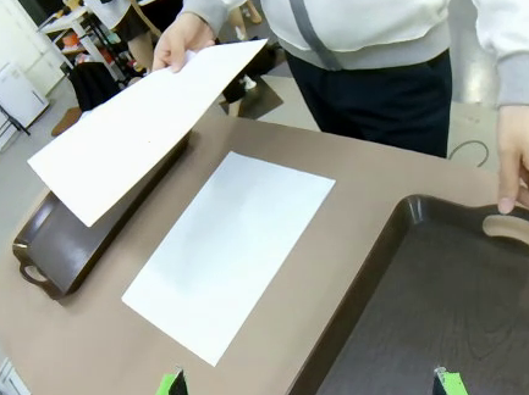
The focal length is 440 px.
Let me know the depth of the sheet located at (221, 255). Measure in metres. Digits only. 0.601
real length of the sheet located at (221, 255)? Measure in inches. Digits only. 11.6
